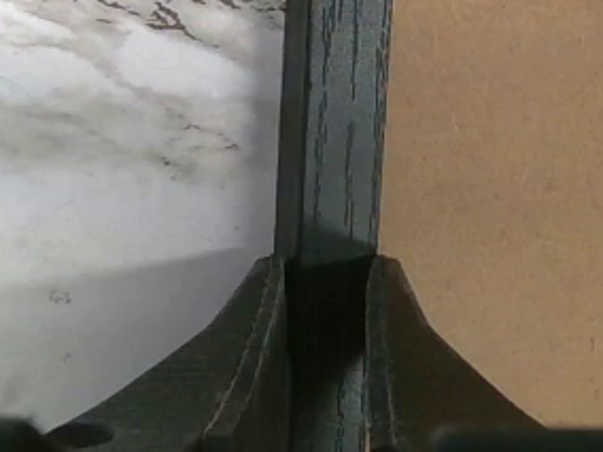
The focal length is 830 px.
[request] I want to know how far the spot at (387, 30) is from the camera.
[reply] approximately 5.5 inches
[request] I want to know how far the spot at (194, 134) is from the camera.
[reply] approximately 5.9 inches
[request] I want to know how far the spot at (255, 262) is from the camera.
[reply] approximately 6.2 inches
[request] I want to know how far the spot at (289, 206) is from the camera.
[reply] approximately 5.7 inches
